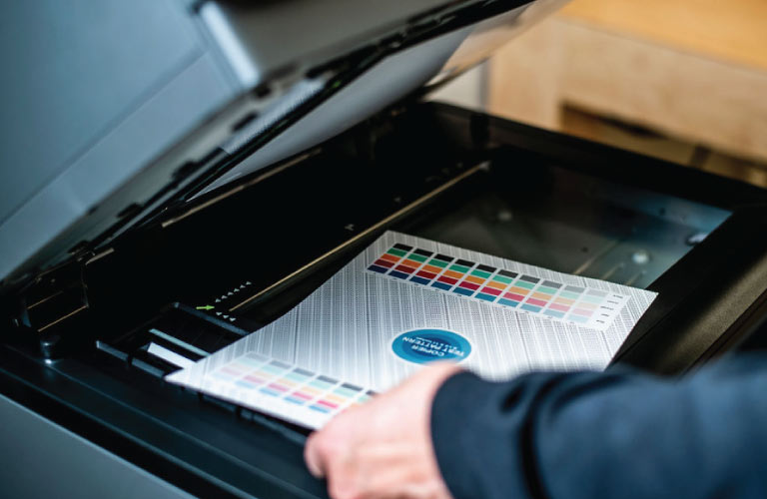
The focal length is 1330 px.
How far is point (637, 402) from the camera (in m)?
0.681
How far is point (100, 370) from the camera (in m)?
0.859
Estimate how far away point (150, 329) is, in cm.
89.4
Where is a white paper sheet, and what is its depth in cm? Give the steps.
Pixel: (418, 327)
Opposite edges: (171, 375), (654, 295)
Size in the image = √((654 − 171)² + (375 − 295)²) = 490 px
Physical size ≈ 33.0 cm
Depth = focal length × physical size ÷ size in the image = 1330 × 33.0 ÷ 490 = 89.6 cm
